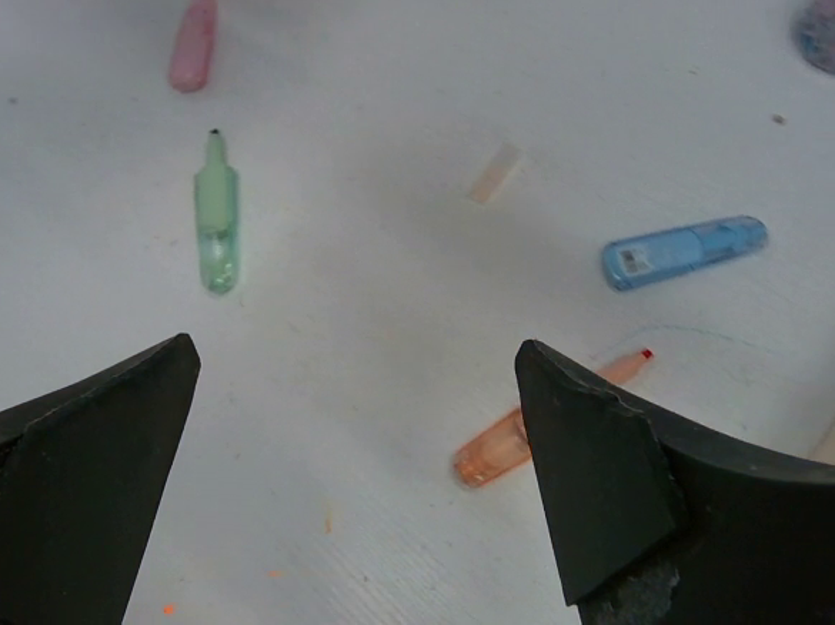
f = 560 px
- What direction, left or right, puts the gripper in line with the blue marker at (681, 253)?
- right
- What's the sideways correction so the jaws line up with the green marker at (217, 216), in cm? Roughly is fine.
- 10 centimetres to the left
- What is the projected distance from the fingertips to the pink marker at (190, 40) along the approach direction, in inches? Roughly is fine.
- 12 inches
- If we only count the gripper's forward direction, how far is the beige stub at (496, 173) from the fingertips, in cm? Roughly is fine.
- 19 centimetres
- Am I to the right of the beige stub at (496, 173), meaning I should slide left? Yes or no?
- no
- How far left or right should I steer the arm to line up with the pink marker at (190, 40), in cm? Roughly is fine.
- 13 centimetres to the left
